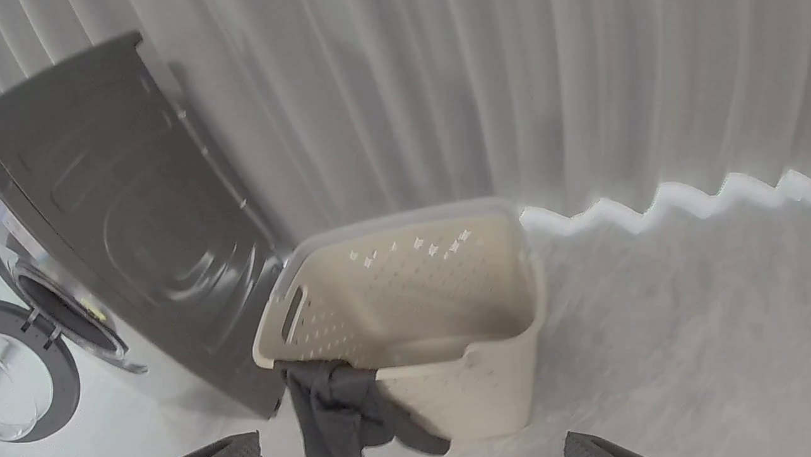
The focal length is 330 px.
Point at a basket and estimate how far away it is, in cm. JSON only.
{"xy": [429, 318], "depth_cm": 69.0}
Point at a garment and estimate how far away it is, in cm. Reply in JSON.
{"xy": [340, 411], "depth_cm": 39.7}
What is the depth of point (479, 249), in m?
0.532
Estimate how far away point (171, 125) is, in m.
0.546
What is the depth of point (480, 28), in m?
0.527
